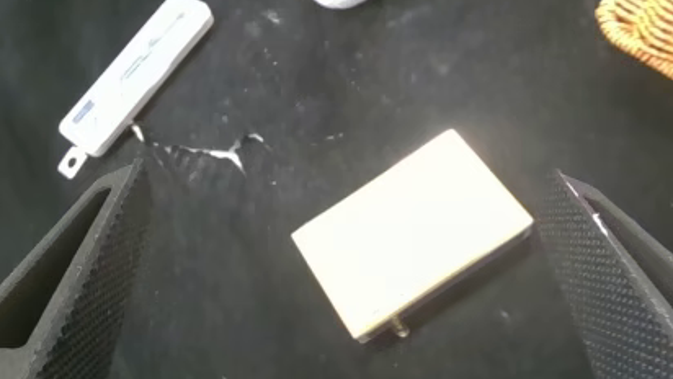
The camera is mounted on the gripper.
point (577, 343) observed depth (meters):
0.232
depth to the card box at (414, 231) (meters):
0.253
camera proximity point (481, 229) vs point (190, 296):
point (481, 229)
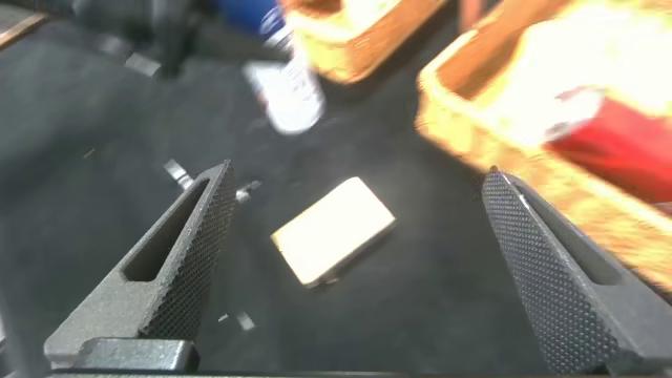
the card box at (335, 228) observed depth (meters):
0.325
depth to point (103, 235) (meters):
0.390
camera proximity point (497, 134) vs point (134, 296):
point (134, 296)
